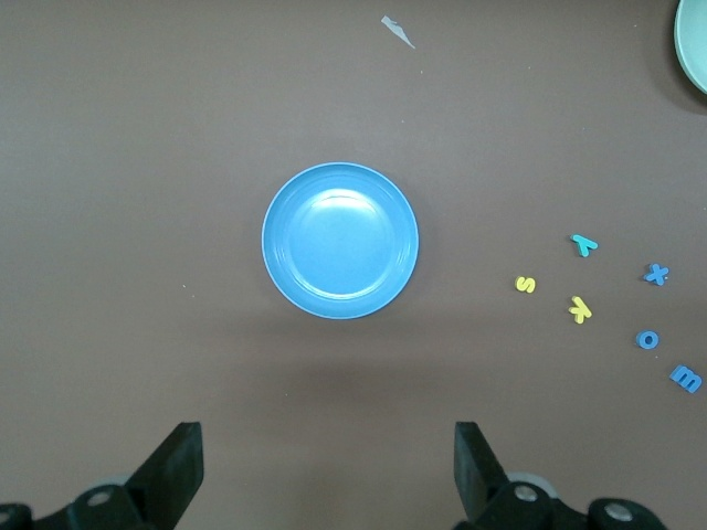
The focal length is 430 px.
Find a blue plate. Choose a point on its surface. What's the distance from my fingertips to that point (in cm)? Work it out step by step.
Where the fingertips would meet: at (330, 431), depth ≈ 16.4 cm
Blue plate: at (339, 226), depth ≈ 55.4 cm
Ahead = object depth - fingertip depth = 55.4 - 16.4 = 39.0 cm
Right of the fingertips ≈ -1.2 cm
Down from the fingertips ≈ -11.8 cm
Total distance = √(ahead² + right² + down²) = √(39.0² + (-1.2)² + (-11.8)²) = 40.8 cm
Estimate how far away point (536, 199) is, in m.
0.553
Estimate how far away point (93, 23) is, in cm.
53.7
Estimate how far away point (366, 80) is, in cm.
54.0
